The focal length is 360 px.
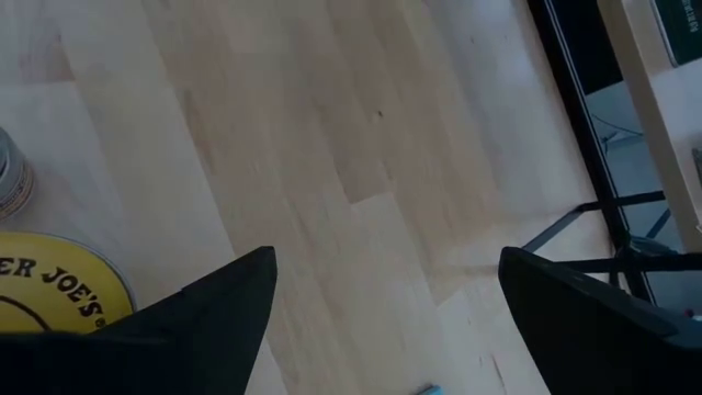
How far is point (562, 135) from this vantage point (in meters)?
0.457

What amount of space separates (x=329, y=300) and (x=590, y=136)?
0.430 meters

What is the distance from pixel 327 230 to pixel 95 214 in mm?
130

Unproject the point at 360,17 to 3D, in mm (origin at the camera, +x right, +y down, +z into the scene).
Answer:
(6, -155, 299)

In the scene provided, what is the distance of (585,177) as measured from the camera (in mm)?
471

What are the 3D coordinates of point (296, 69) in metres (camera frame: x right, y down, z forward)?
(-0.041, -0.093, 0.254)

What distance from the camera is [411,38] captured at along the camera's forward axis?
1.083ft

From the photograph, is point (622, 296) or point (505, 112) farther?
point (505, 112)

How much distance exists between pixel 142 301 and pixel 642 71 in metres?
0.313

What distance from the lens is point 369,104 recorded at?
28.6cm

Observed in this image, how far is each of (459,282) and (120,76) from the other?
0.279 meters

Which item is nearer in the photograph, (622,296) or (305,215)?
(622,296)

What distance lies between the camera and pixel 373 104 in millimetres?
288

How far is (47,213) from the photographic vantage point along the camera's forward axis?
0.536 ft

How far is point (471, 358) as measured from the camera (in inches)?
11.44

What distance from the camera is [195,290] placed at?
73mm

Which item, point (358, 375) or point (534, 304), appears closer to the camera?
point (534, 304)

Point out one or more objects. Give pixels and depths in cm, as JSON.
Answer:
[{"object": "yellow-lidded tin", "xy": [55, 296], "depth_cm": 7.7}]
